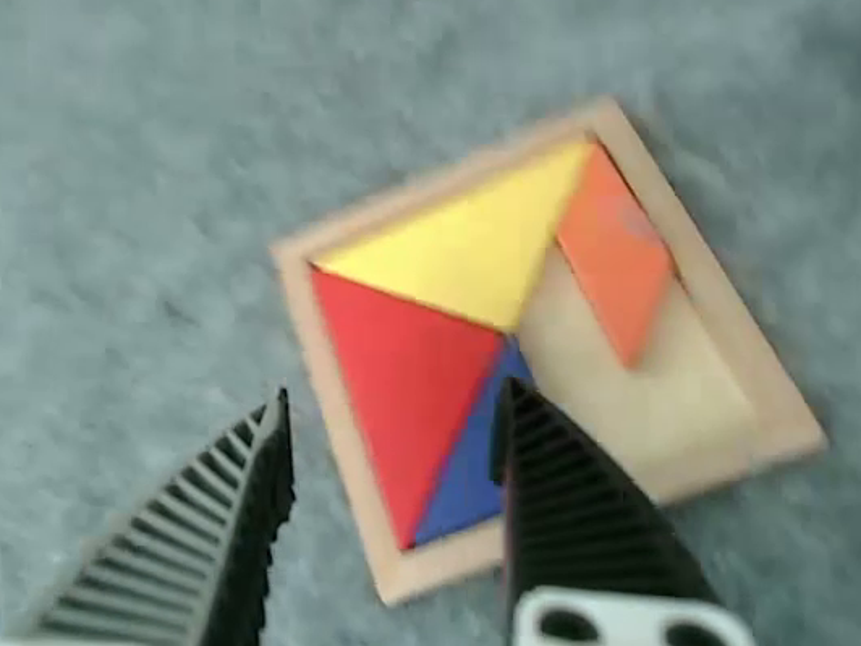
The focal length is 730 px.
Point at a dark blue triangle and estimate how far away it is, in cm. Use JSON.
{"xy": [470, 473], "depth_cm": 20.3}
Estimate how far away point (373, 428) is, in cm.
21.3
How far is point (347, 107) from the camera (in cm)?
27.4
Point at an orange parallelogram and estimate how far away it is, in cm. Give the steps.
Position in the image: (614, 255)
Edges: (575, 274), (656, 231)
Apparent span = sqrt((656 - 575)^2 + (274 - 231)^2) = 92 px
Physical span: about 2.6 cm
Distance = focal length * physical span / apparent span = 730 * 2.6 / 92 = 20.6 cm
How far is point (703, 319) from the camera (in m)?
0.20
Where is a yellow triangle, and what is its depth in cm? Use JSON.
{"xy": [470, 245], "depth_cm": 22.8}
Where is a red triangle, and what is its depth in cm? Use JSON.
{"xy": [405, 371], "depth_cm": 21.6}
